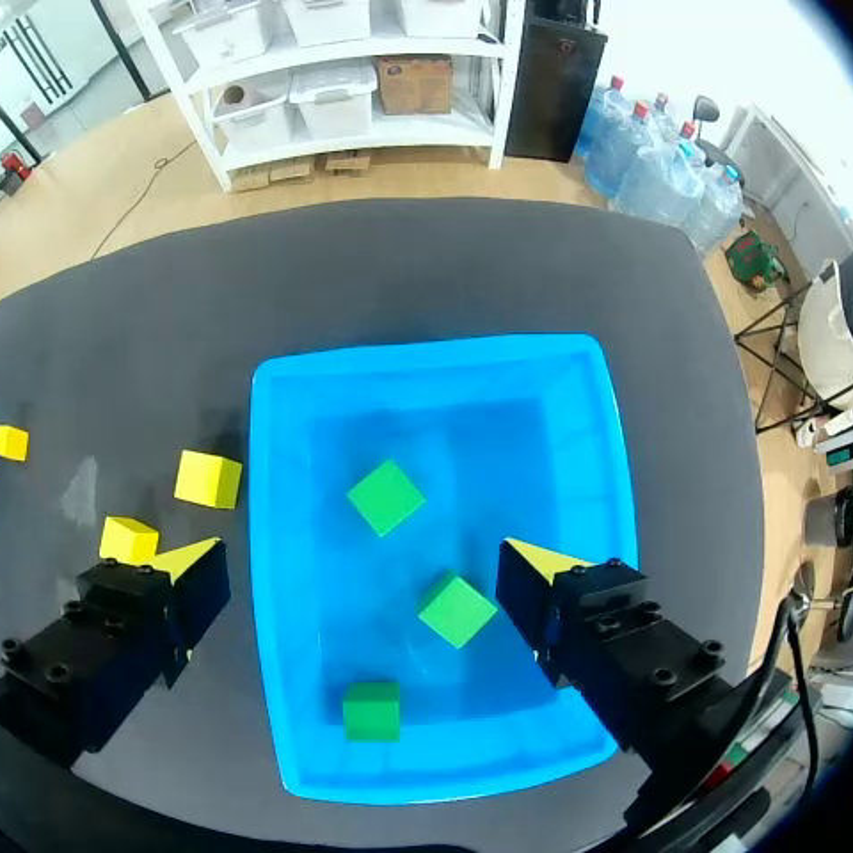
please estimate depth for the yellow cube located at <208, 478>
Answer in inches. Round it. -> 8 inches.
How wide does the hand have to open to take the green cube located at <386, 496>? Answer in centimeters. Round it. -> 3 centimeters.
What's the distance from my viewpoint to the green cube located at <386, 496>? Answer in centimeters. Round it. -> 18 centimeters.
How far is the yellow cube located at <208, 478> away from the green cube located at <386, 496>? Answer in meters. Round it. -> 0.10 meters.
